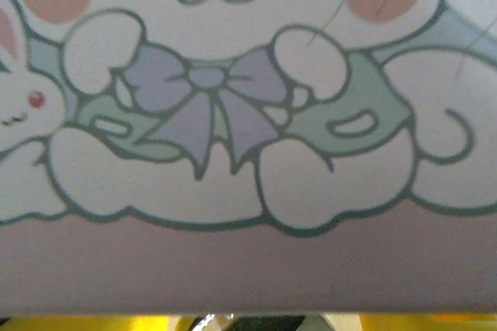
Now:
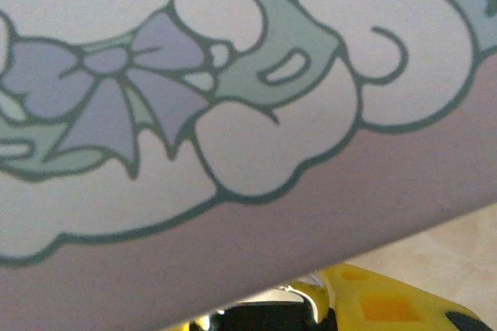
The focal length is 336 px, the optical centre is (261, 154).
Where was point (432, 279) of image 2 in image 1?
out of view
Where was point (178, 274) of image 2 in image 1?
moved
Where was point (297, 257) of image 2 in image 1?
moved
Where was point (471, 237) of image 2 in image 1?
out of view
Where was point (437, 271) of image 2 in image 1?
out of view
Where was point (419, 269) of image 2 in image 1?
out of view
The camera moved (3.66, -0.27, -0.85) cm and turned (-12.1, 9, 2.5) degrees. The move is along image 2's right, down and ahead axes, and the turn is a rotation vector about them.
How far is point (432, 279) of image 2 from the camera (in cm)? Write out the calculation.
In image 1: out of view, so can't triangulate
Estimated depth: about 13.7 cm
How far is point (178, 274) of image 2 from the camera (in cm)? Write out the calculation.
In image 1: it moved, so can't triangulate
Estimated depth: about 4.4 cm
